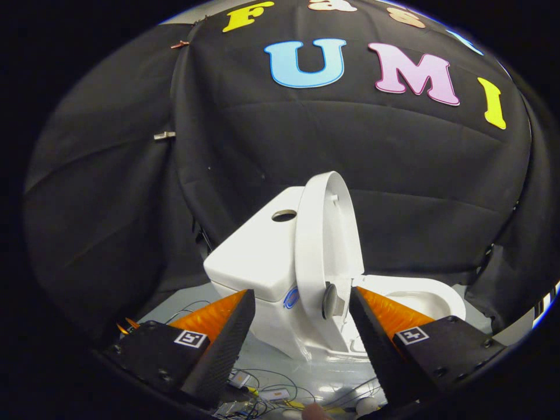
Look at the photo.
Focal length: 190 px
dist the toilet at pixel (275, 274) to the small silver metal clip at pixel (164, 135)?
Just about 34.4in.
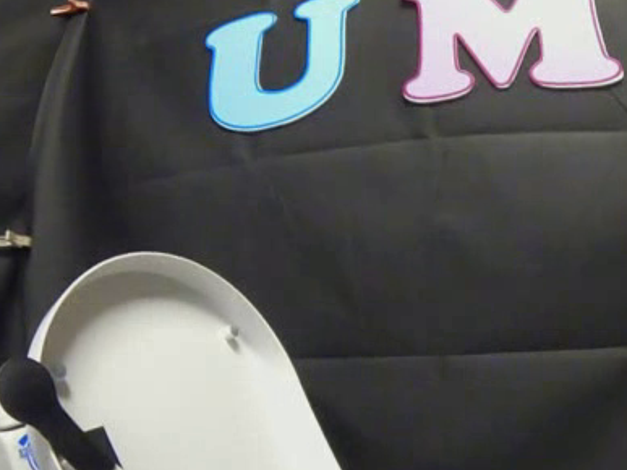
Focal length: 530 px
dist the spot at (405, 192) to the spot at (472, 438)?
Just about 18.1in.
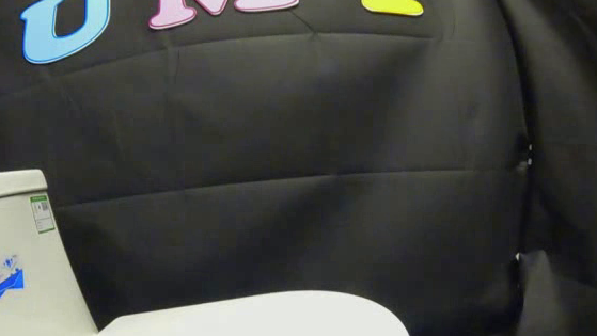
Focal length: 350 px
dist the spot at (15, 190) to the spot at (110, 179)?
Just about 14.5in.
